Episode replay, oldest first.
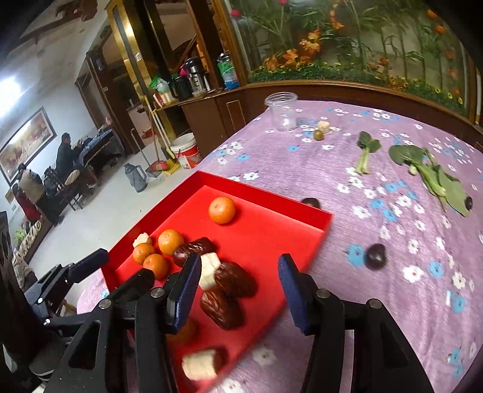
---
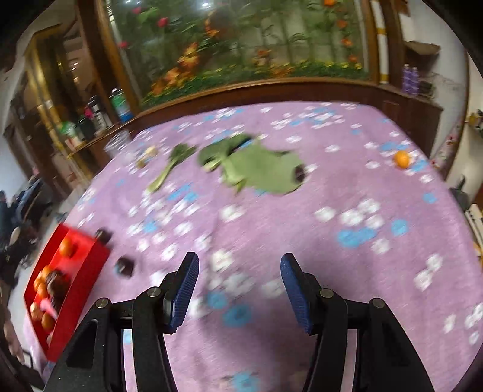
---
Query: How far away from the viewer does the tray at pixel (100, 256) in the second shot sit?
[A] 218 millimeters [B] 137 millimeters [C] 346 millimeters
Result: A
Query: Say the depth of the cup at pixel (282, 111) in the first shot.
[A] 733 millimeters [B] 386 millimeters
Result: B
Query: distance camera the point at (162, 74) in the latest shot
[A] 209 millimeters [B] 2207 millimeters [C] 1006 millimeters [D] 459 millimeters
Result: C
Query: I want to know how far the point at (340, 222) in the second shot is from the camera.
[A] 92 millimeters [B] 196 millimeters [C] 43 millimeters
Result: B
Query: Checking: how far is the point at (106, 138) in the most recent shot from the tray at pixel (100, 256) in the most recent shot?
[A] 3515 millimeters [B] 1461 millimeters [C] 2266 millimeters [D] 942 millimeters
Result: B
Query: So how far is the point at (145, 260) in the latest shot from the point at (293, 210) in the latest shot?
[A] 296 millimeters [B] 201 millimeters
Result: B
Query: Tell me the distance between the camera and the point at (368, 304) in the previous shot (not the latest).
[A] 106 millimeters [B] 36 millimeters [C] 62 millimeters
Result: C
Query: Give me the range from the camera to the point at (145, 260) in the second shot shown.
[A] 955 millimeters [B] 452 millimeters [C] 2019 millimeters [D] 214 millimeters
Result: D
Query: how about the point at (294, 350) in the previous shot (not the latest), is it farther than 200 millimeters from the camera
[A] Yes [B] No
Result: B
